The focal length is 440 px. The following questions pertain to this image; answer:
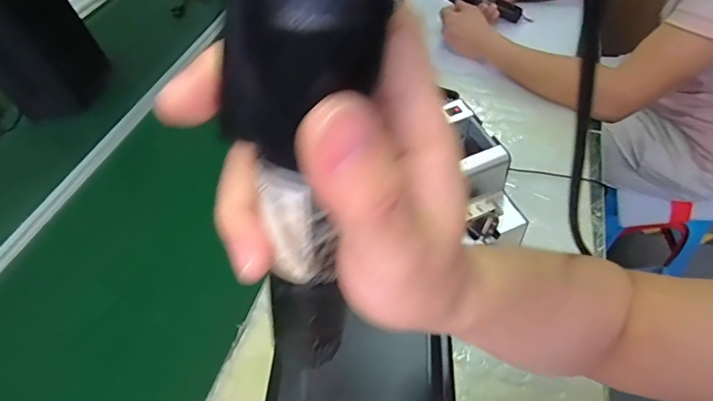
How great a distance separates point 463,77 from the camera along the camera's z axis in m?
0.869

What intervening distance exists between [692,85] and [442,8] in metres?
0.479

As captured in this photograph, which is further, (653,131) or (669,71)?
(653,131)

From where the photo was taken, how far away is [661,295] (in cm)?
30.6

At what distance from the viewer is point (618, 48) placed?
1052 millimetres

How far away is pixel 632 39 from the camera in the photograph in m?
1.011

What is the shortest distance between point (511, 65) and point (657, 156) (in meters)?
0.357

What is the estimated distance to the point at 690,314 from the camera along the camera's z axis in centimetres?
29.1

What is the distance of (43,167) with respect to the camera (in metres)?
0.919

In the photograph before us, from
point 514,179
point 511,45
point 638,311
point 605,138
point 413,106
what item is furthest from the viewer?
point 605,138

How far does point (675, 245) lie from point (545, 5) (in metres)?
0.773

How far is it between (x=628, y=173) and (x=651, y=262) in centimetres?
59.5

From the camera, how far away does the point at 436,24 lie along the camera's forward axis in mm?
860

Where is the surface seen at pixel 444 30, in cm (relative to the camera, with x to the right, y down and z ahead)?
(17.3, -33.4, 84.5)

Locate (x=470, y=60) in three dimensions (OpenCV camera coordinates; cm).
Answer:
(22.7, -27.6, 85.1)

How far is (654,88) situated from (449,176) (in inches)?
33.21

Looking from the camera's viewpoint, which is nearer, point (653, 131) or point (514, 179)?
point (514, 179)

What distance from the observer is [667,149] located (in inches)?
33.19

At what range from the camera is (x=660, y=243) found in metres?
1.302

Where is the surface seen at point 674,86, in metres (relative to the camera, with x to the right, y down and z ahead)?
(0.576, -0.208, 0.773)

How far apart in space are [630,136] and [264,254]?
3.046ft

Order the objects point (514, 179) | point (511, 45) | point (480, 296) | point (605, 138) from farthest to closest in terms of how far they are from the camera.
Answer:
point (605, 138) > point (511, 45) > point (514, 179) > point (480, 296)

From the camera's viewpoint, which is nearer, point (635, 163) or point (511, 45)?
point (511, 45)
